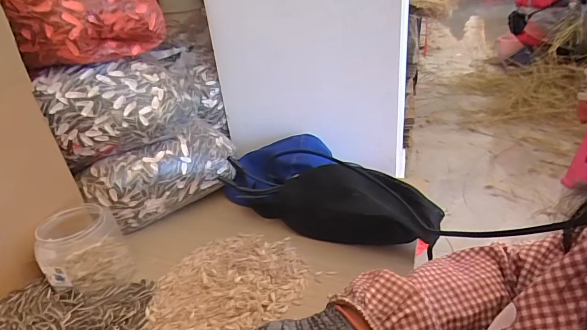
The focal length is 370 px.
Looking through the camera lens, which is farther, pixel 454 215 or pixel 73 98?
pixel 454 215

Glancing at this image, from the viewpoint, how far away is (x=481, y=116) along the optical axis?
6.908ft

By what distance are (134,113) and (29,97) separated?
135 millimetres

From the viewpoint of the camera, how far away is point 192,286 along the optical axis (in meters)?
0.52

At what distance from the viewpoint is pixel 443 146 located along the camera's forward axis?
6.194ft

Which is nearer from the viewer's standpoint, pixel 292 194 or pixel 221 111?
pixel 292 194

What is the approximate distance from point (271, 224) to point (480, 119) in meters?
1.83

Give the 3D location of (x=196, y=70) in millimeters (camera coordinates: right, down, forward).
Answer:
(-204, -198, 780)

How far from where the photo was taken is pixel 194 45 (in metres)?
0.82

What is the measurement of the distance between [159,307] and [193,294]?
0.155 feet

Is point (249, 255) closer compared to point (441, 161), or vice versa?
point (249, 255)

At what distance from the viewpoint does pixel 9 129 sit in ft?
1.71

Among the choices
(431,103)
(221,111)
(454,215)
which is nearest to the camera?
(221,111)

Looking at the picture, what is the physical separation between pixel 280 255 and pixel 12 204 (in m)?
0.40

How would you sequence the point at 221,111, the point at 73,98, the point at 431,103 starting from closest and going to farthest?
the point at 73,98 < the point at 221,111 < the point at 431,103

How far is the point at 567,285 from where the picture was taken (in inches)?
9.04

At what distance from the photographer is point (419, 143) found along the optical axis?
1921 mm

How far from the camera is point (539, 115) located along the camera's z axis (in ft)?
6.43

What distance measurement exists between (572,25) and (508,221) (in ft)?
5.48

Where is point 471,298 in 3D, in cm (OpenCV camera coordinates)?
(15.3, 11.4, 31.7)

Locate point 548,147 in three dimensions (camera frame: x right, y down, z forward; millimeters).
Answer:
(1196, -81, 1736)

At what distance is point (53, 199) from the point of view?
0.58m

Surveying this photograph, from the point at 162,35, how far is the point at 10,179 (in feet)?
1.03
